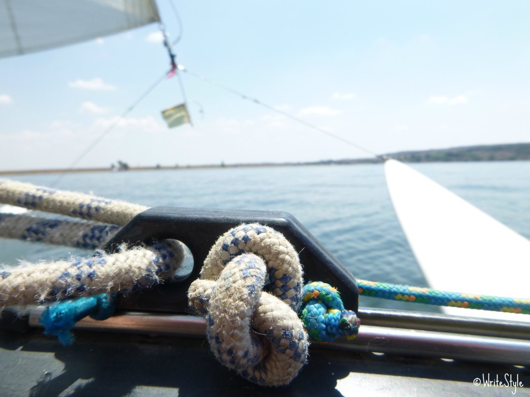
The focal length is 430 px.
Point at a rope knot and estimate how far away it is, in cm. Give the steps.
Position in the image: (250, 308)
Edges: (237, 227), (267, 384)
Size in pixels = √((267 - 237)² + (384 - 227)²) = 160 px
True size ≈ 5.0 cm
Distance from the camera = focal length × true size / size in pixels = 430 × 5.0 / 160 = 13.4 cm
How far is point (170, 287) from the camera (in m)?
0.175
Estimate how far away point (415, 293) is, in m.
0.175
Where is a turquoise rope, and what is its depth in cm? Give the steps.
Position in the image: (74, 314)
Edges: (44, 327), (115, 299)
Size in pixels = √((115 - 44)² + (327 - 299)²) = 76 px
True size ≈ 2.5 cm
Distance from the camera = focal length × true size / size in pixels = 430 × 2.5 / 76 = 14.1 cm
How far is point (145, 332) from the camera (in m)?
0.165
